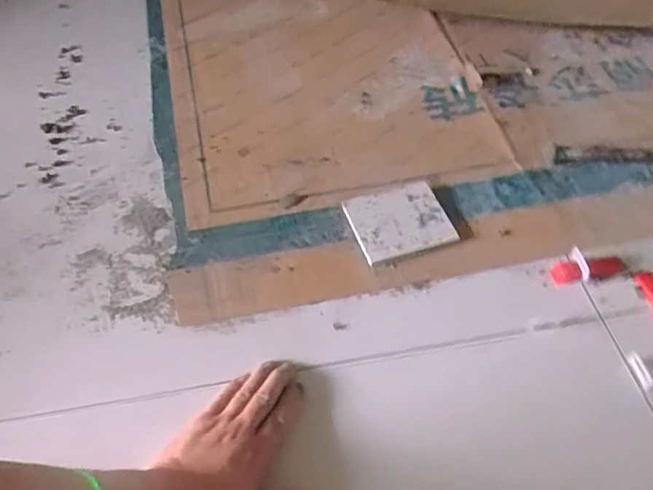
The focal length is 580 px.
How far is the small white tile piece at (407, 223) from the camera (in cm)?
70.0
